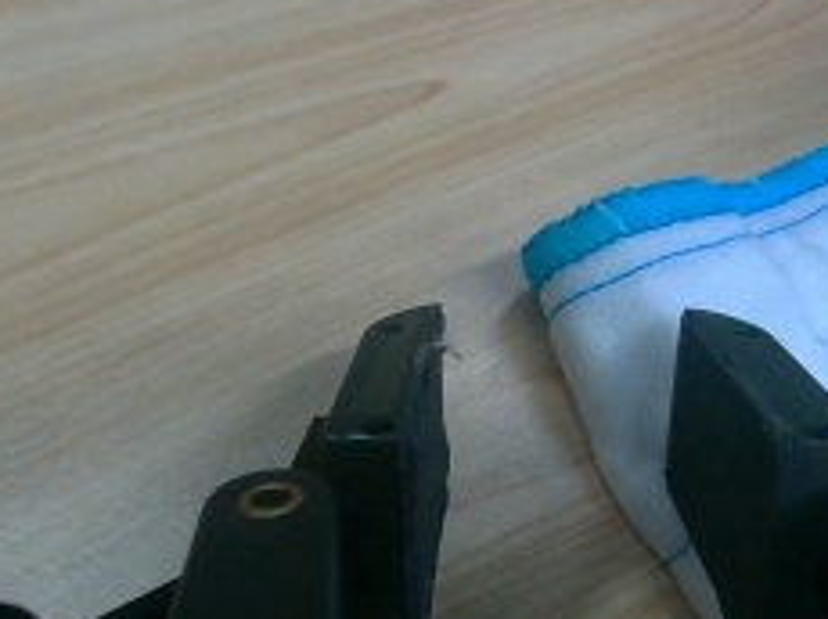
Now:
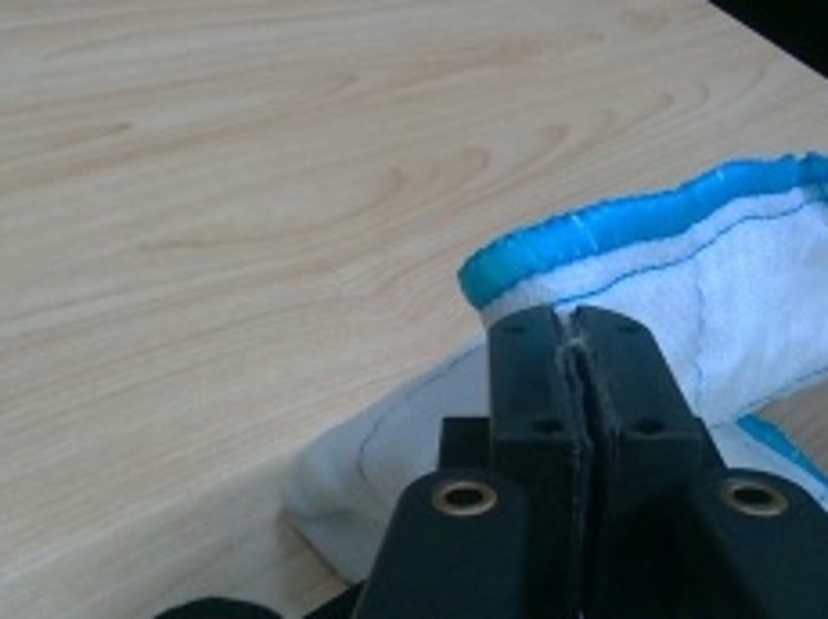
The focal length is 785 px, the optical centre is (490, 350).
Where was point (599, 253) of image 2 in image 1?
moved
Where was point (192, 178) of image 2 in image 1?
[561, 203]
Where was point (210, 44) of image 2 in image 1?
out of view
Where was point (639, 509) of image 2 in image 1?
on the gripper
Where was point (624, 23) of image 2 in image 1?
out of view
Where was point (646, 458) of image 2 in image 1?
on the gripper
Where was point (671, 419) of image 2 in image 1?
on the gripper
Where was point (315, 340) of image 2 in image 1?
out of view
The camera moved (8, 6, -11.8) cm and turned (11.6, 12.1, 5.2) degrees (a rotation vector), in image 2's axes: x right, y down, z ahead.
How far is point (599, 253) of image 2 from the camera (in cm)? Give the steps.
Match in image 1: it moved, so can't triangulate
Estimated depth ≈ 11.0 cm
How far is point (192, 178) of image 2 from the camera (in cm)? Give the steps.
Match in image 1: (561, 203)
Lens distortion: small
Without the rotation = (561, 203) rotated by (-11.6, -12.1, -5.2) degrees = (388, 365)
Parallax in x = 388 - 192 = 196 px
Pixels from centre = 388 - 490 = -102 px
Depth = (focal length · move right - pixels from centre · move ahead) / parallax = (785 · 8 - (-102) · (-11.8)) / 196 = (6280 - 1203.6) / 196 = 5076.4 / 196 = 25.9 cm
